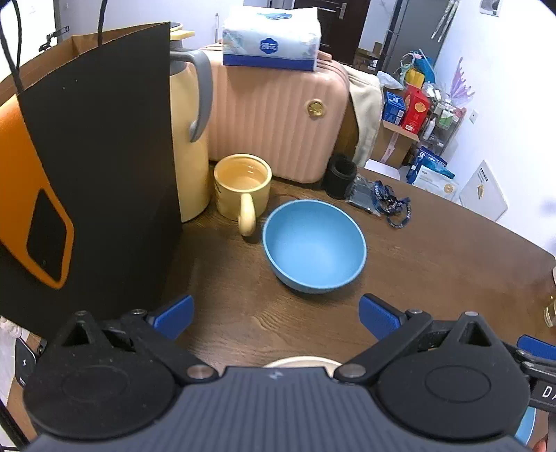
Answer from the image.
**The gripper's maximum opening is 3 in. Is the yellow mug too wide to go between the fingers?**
Yep.

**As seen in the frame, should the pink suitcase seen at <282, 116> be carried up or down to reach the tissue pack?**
Up.

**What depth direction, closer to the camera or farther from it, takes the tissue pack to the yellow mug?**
Farther.

